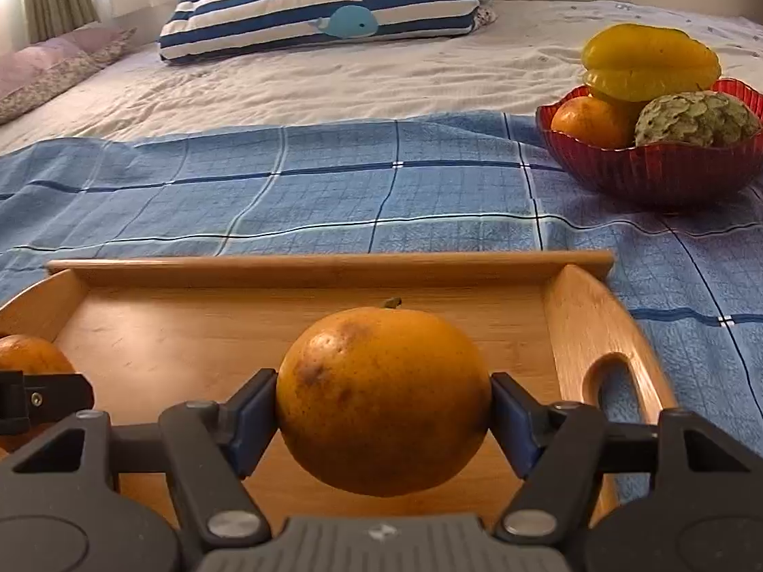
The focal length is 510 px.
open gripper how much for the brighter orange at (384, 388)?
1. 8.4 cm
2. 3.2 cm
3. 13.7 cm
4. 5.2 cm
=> 4. 5.2 cm
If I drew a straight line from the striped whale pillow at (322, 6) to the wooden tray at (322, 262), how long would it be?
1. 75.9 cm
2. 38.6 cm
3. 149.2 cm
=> 1. 75.9 cm
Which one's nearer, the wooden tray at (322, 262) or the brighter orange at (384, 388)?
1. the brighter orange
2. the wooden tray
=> 1. the brighter orange
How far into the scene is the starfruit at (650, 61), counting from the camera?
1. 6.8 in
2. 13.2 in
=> 2. 13.2 in
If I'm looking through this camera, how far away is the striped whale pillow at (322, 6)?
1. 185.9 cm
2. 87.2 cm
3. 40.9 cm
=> 2. 87.2 cm
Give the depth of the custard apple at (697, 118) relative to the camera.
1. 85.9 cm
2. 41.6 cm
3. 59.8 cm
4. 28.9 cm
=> 4. 28.9 cm
